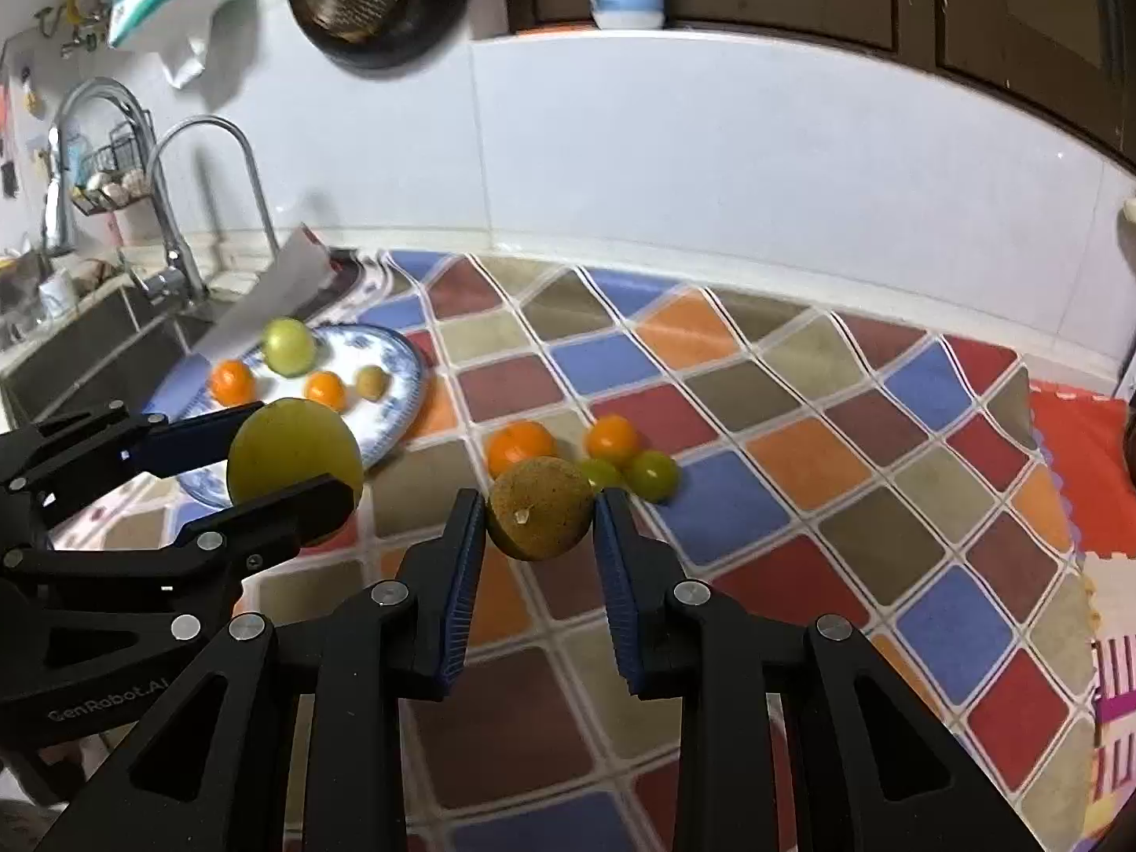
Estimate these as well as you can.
[request] Which is the more distant of the small brown fruit seen at 542,498 and the blue-and-white plate seen at 346,346?
[reply] blue-and-white plate
[request] Quick one: is the small brown fruit seen at 542,498 under 4 centimetres wide?
[reply] Yes.
[request] In the actual world, the blue-and-white plate seen at 346,346 is how far from the small brown fruit seen at 542,498 in centimeters? Number only.
[reply] 34.5
